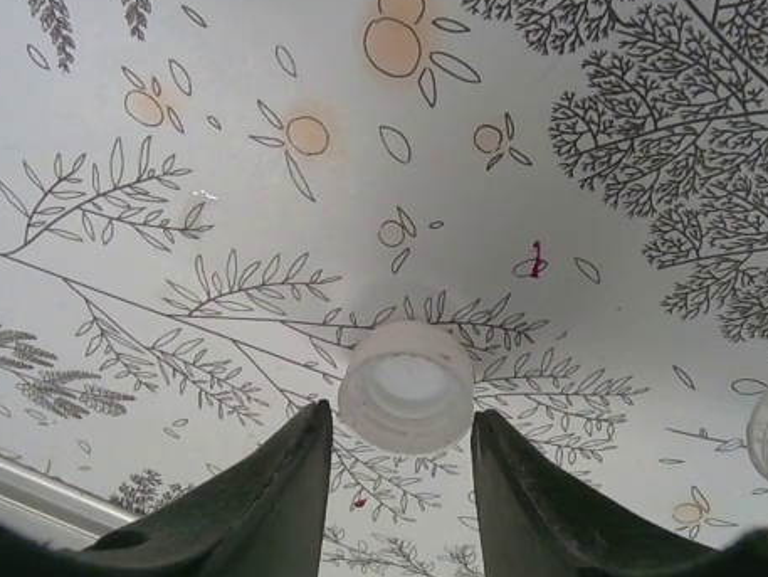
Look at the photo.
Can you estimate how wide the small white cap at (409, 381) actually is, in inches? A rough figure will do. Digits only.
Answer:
1
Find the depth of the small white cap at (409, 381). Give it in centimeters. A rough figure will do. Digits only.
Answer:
15
